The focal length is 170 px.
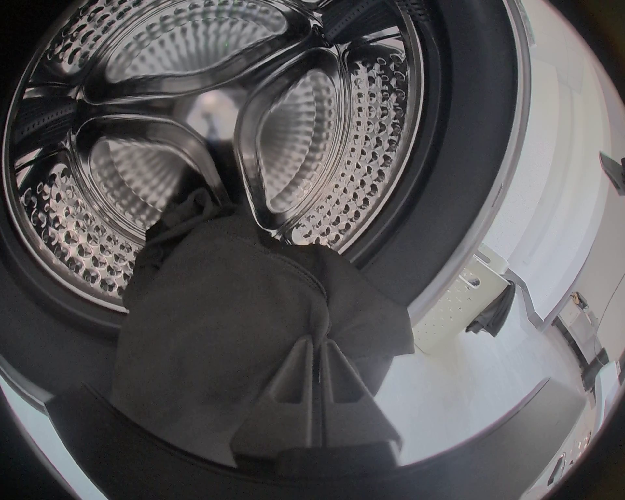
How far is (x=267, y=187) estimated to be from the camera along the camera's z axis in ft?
1.005

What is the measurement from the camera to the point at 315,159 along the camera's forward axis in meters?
0.333

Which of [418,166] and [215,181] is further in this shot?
[215,181]

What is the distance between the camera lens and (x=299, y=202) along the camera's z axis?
0.366 meters

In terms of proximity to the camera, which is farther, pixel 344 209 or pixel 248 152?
pixel 344 209

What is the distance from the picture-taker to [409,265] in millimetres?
115

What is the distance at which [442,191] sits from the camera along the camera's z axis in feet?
0.336

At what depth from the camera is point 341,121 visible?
288 mm

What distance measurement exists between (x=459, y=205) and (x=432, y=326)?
0.471 m

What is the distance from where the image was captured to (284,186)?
338mm

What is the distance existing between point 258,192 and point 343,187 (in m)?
0.159

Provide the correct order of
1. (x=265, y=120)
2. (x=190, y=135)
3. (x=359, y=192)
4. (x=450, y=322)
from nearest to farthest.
(x=190, y=135) → (x=265, y=120) → (x=359, y=192) → (x=450, y=322)

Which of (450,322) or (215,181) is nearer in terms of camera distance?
(215,181)

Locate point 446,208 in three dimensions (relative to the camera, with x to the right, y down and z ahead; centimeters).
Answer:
(9.6, -3.0, 10.0)

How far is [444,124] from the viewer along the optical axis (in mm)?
87

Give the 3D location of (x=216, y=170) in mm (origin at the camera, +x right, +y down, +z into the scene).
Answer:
(-145, -120, 220)

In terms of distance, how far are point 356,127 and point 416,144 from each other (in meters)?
0.210

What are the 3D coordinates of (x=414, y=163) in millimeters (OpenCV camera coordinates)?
(85, -72, 119)

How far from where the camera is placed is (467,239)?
87 mm

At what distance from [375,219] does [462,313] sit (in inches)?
16.78

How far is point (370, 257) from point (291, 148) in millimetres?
274

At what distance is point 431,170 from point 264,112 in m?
0.239

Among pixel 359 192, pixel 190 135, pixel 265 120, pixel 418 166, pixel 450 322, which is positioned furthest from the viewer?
pixel 450 322
